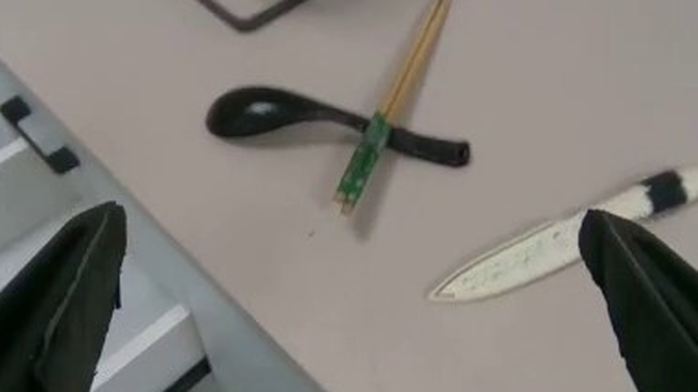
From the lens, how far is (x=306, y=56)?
1.541 ft

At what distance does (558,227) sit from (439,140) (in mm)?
97

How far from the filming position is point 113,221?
118 millimetres

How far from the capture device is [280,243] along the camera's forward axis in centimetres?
36.7

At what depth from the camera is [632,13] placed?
580 mm

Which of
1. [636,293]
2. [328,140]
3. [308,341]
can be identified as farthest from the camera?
[328,140]

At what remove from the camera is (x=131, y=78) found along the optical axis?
427mm

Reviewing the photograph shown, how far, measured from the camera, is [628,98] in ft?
1.66

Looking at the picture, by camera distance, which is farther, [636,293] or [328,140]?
[328,140]

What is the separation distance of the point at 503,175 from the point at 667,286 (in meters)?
0.34

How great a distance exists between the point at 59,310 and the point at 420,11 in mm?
481

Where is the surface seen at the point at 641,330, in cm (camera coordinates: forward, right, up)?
(10.4, 4.9, -2.3)

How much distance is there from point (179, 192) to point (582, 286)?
0.26 m

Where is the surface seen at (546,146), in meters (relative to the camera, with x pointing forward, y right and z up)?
(0.457, 0.143, 0.036)

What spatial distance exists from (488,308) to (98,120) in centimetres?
28.0

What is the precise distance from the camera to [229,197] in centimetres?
38.1

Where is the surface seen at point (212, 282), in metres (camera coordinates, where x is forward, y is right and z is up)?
(0.354, -0.082, -0.052)

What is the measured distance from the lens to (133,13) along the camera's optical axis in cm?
46.8

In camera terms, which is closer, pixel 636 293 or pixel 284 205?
pixel 636 293

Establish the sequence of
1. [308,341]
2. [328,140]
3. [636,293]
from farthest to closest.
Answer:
[328,140] > [308,341] > [636,293]

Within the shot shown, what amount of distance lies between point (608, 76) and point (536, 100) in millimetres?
79

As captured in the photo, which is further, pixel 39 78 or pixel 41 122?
pixel 41 122

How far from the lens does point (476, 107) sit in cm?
46.8
